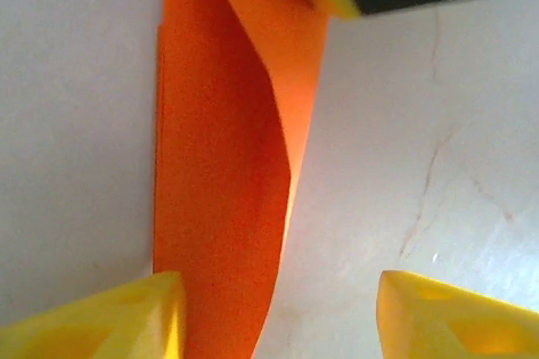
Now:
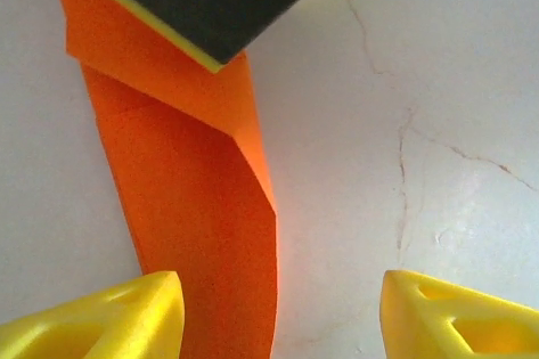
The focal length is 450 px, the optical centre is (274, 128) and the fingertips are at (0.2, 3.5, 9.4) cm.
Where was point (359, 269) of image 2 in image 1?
[358, 262]
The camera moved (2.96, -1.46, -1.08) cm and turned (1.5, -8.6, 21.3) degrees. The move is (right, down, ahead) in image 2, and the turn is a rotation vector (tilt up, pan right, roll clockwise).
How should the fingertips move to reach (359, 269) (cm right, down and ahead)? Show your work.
In image 1: (358, 262)
Lens distortion: small
Without the rotation = (358, 262) rotated by (-1.5, 8.6, -21.3) degrees = (478, 227)
Shift in x = 478 - 359 = 119 px
Pixels from centre = 478 - 274 = 204 px
Depth = (focal length * move right - pixels from centre * move ahead) / shift = (450 * 2.96 - 204 * (-1.08)) / 119 = (1332 - (-220.32)) / 119 = 1552.32 / 119 = 13.0 cm
Right of the camera = (x - centre x) * depth / focal length = (359 - 274) * 13.0 / 450 = 2.5 cm
Down from the camera = (y - centre y) * depth / focal length = (269 - 128) * 13.0 / 450 = 4.1 cm
Offset = (right, down, depth) - fingertips = (2.5, 4.1, 13.0) - (0.2, 3.5, 9.4) = (2.3, 0.6, 3.6) cm
Is that point where the fingertips would close? no
